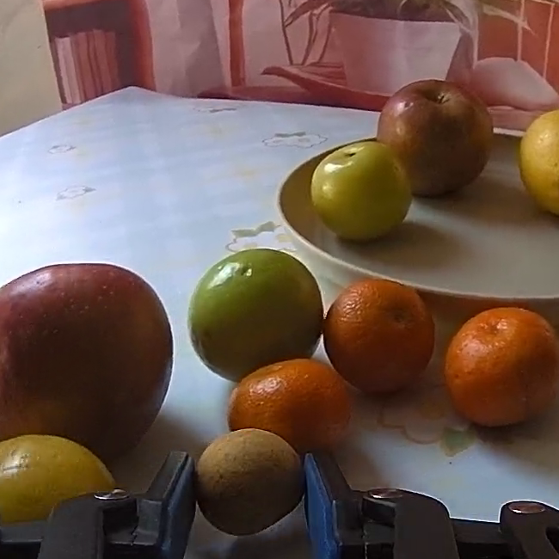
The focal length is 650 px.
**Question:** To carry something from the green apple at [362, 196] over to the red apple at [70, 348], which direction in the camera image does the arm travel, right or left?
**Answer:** left

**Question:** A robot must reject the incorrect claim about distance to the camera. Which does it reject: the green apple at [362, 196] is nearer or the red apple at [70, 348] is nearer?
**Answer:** the green apple is nearer

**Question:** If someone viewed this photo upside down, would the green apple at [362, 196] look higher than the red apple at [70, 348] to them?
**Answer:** no

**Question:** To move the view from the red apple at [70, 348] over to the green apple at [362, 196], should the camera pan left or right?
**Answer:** right

